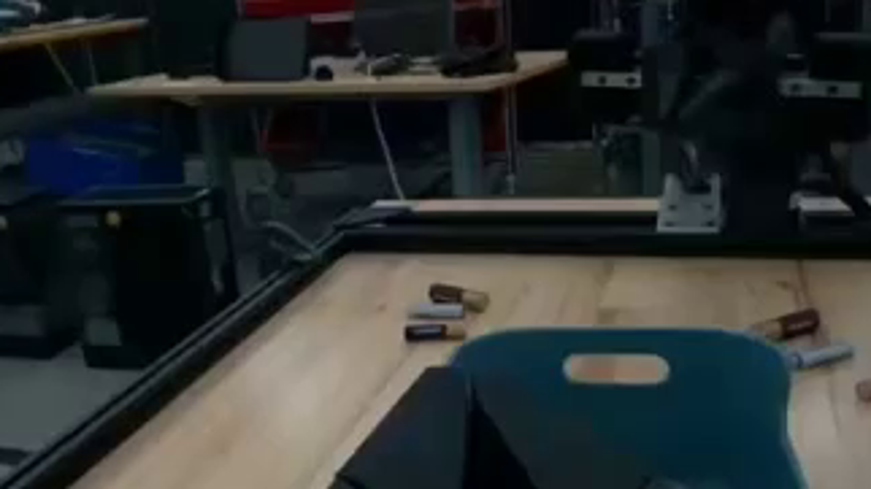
Q: Ignoring left-right and up-down, how far ahead of the fingers along the gripper's axis is the teal bin at column 696, row 422?
1) 53.2 centimeters
2) 25.6 centimeters
A: 2
Q: left or right of the gripper, the teal bin at column 696, row 422?
1) right
2) left
A: 1
